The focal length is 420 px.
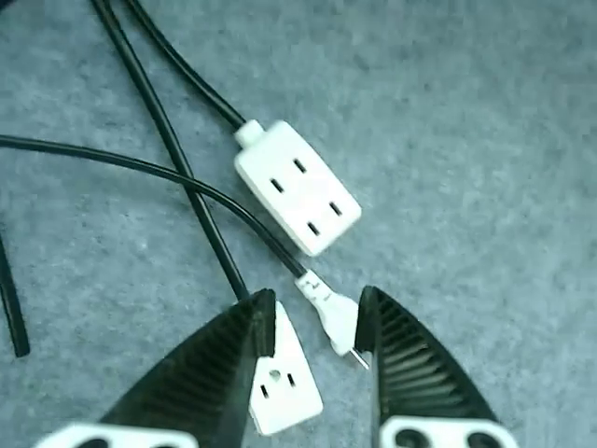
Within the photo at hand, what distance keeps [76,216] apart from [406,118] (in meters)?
0.15

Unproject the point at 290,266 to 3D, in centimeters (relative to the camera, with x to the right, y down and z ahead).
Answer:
(-0.9, 1.8, 18.1)

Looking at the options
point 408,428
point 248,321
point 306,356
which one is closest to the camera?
point 408,428

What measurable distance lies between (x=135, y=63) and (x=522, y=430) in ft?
0.85

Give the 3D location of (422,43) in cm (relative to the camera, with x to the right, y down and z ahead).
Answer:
(5.0, -8.0, 18.8)

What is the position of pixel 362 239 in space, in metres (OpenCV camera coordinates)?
(0.024, 0.007, 0.196)

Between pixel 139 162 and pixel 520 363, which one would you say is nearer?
pixel 139 162

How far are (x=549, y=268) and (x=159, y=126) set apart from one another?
19.9 centimetres

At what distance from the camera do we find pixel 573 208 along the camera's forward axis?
0.702 feet

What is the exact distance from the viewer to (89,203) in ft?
0.56

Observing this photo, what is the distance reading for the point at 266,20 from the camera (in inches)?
6.87

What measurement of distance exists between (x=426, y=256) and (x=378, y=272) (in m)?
0.03

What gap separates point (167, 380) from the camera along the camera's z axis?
0.292 feet

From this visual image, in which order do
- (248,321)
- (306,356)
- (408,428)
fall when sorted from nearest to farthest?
(408,428), (248,321), (306,356)

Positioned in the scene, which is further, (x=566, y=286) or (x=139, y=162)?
(x=566, y=286)

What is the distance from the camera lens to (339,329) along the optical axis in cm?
18.9

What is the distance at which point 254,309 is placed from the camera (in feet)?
0.38

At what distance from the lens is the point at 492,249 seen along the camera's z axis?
209 mm

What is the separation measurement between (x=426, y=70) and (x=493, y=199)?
2.74 inches

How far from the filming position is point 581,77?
0.20 meters

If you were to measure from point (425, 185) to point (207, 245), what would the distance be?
0.10 meters

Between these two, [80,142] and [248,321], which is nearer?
[248,321]

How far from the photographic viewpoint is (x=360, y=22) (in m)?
0.18
